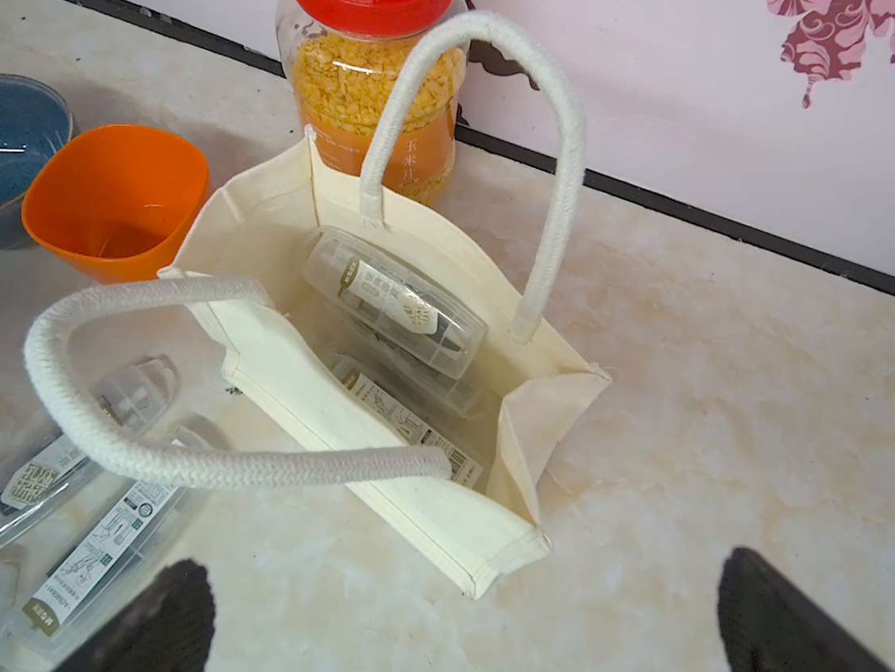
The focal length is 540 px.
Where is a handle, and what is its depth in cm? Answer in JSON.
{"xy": [481, 26], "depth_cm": 21.5}
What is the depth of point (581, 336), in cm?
45.1
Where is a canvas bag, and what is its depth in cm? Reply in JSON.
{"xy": [278, 327], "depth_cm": 26.3}
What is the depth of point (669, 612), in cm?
35.9
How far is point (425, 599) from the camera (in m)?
0.35
